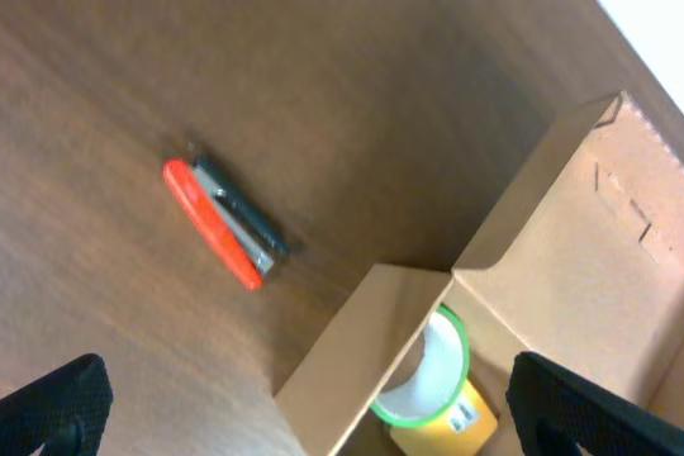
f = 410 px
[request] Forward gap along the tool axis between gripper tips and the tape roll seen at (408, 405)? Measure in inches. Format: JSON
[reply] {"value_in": 5.9}
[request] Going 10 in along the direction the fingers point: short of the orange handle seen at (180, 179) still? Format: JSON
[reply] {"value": false}
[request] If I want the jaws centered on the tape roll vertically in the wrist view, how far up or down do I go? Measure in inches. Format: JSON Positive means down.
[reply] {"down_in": 7.3}
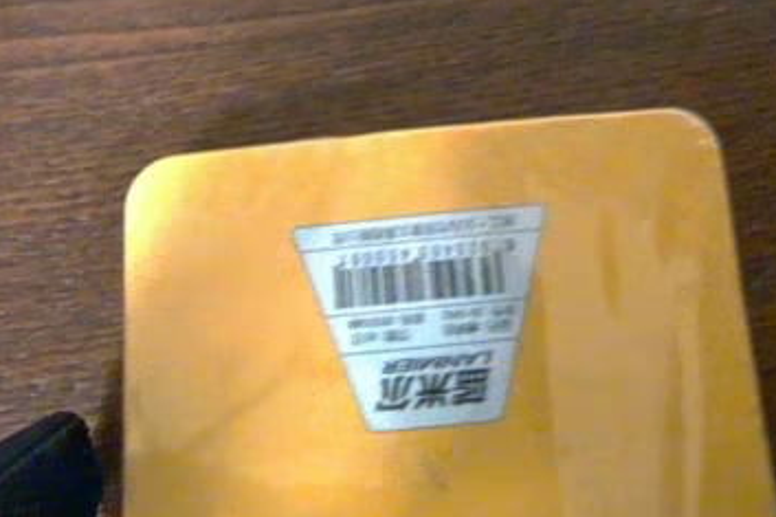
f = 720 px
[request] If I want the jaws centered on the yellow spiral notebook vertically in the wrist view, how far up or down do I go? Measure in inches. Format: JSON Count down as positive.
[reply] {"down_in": -0.4}
